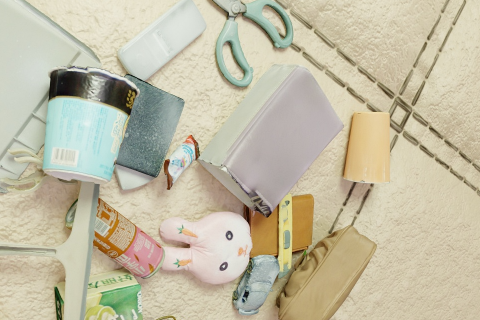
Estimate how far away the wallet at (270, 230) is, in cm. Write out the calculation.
Edge pixels: (245, 217), (313, 217)
Physical size ≈ 11.7 cm
Apparent size = 313 - 245 = 68 px
Focal length ≈ 460 px
Depth = focal length * physical size / apparent size = 460 * 11.7 / 68 = 79.1 cm
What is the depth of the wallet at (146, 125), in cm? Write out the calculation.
Edge pixels: (155, 86), (126, 167)
Physical size ≈ 11.8 cm
Apparent size = sqrt((155 - 126)^2 + (167 - 86)^2) = 86 px
Depth = focal length * physical size / apparent size = 460 * 11.8 / 86 = 63.1 cm
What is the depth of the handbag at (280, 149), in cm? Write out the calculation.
Edge pixels: (317, 83), (228, 190)
Physical size ≈ 21.3 cm
Apparent size = sqrt((317 - 228)^2 + (190 - 83)^2) = 139 px
Depth = focal length * physical size / apparent size = 460 * 21.3 / 139 = 70.5 cm
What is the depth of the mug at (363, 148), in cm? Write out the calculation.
Edge pixels: (366, 111), (366, 183)
Physical size ≈ 12.7 cm
Apparent size = 183 - 111 = 72 px
Depth = focal length * physical size / apparent size = 460 * 12.7 / 72 = 81.1 cm
